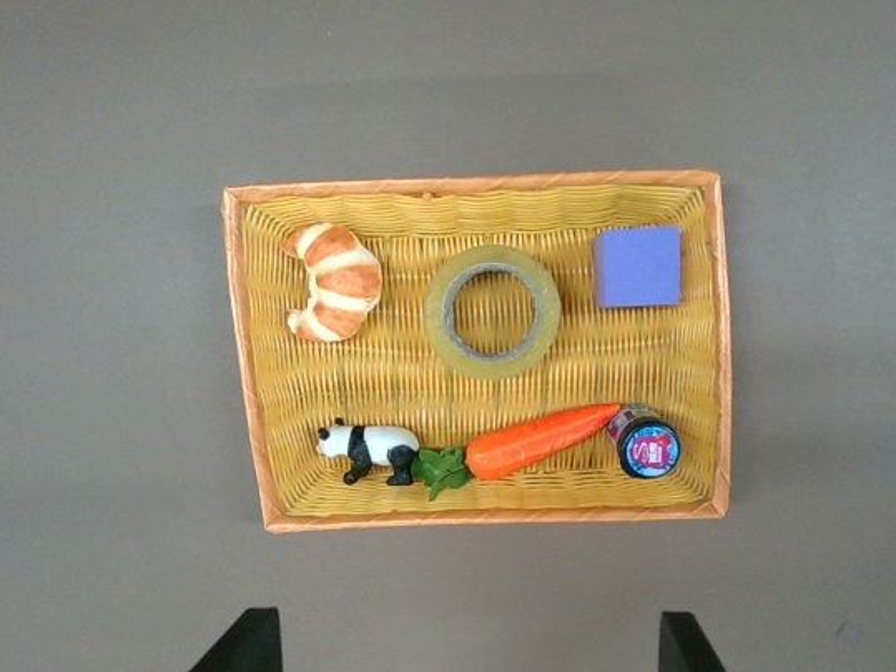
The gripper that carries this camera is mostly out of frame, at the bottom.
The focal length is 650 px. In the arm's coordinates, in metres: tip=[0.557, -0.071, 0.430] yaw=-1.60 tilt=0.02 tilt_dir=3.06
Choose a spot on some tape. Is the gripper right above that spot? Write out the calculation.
Tape: pixel (438, 315)
Going straight down, the gripper lands at: (500, 421)
Offset right in the image: about -0.049 m
Offset up in the image: about 0.097 m
Image right, in the arm's axes = (cos(yaw), sin(yaw)) = (cos(-1.60), sin(-1.60)) = (-0.029, -1.000)
Image up, in the arm's axes = (-sin(yaw), cos(yaw)) = (1.000, -0.029)
Move = offset right * image right + offset up * image up = -0.049 * (-0.029, -1.000) + 0.097 * (1.000, -0.029) = (0.098, 0.046) m
Target = tip + move = (0.557, -0.071) + (0.098, 0.046) = (0.655, -0.025) m
Length of the move = sqrt(0.098^2 + 0.046^2) = 0.108 m
Lined up (within 0.02 m)? 0.108 >= 0.02, so no
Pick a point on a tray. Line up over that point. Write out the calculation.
Tray: pixel (471, 516)
Going straight down, the gripper lands at: (500, 421)
Offset right in the image: about -0.026 m
Offset up in the image: about -0.073 m
Image right, in the arm's axes = (cos(yaw), sin(yaw)) = (cos(-1.60), sin(-1.60)) = (-0.029, -1.000)
Image up, in the arm's axes = (-sin(yaw), cos(yaw)) = (1.000, -0.029)
Move = offset right * image right + offset up * image up = -0.026 * (-0.029, -1.000) + (-0.073) * (1.000, -0.029) = (-0.072, 0.028) m
Target = tip + move = (0.557, -0.071) + (-0.072, 0.028) = (0.485, -0.043) m
Length of the move = sqrt((-0.072)^2 + 0.028^2) = 0.077 m
Lined up already (within 0.02 m)? 0.077 >= 0.02, so no
